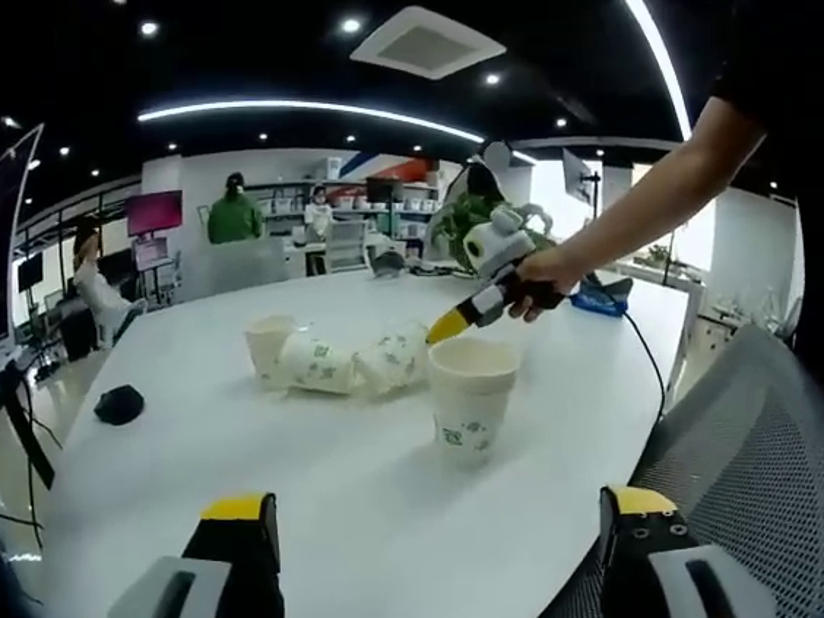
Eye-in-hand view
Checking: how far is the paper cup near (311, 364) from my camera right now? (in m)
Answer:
0.328 m
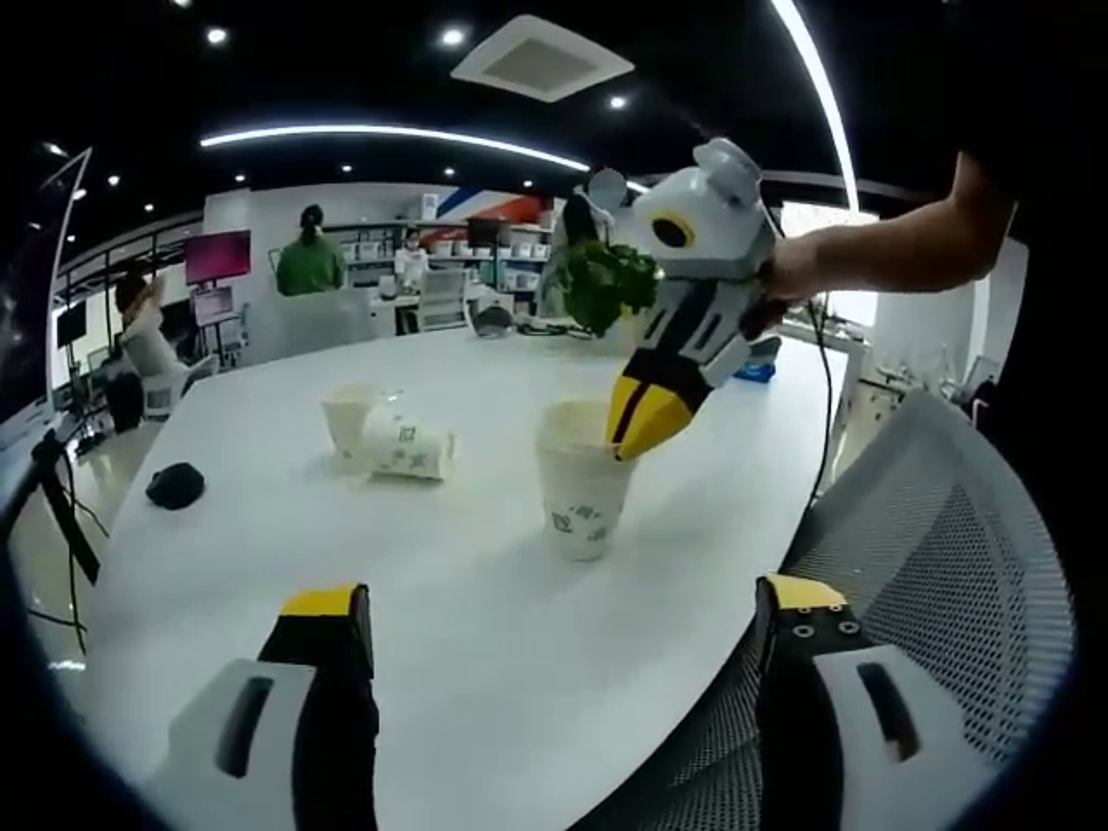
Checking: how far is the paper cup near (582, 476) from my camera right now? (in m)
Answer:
0.223 m
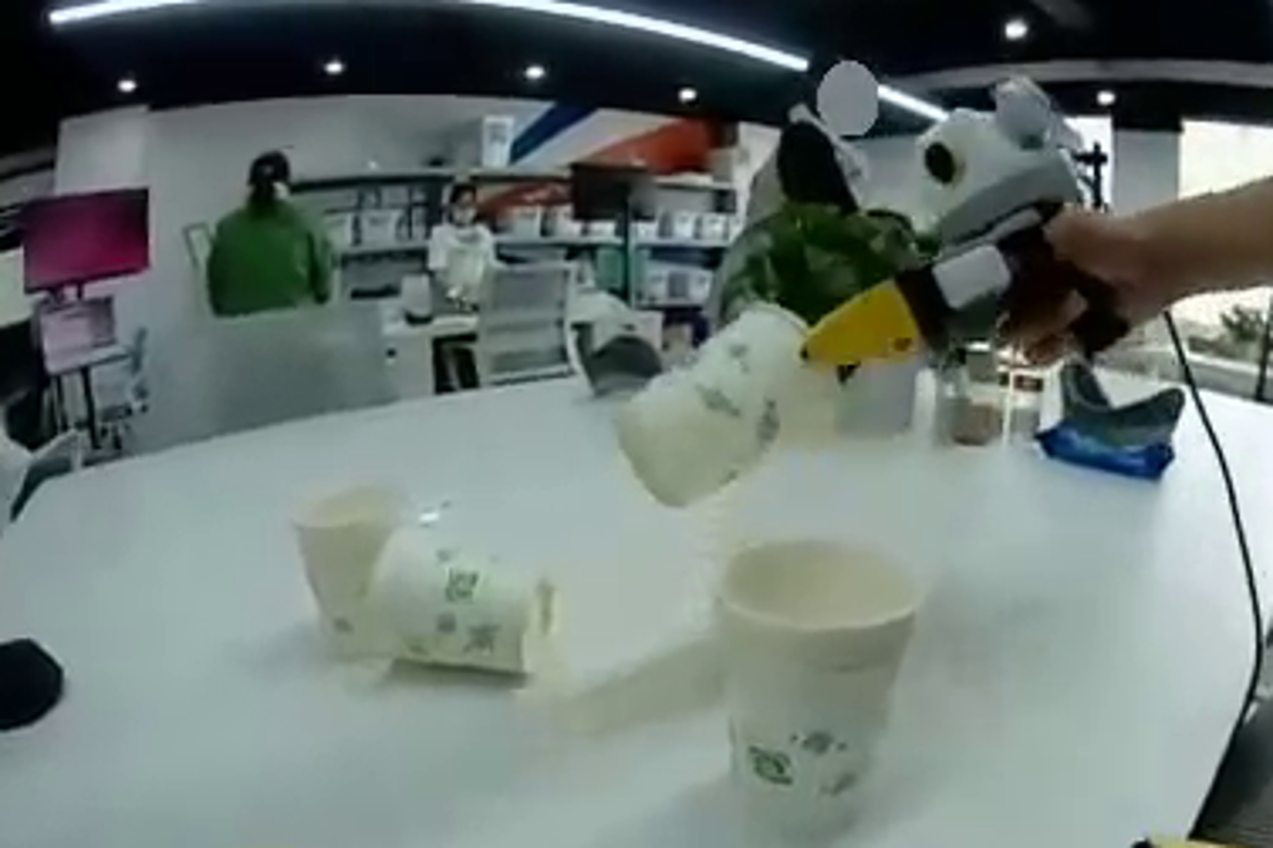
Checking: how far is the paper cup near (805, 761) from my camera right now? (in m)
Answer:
0.241 m
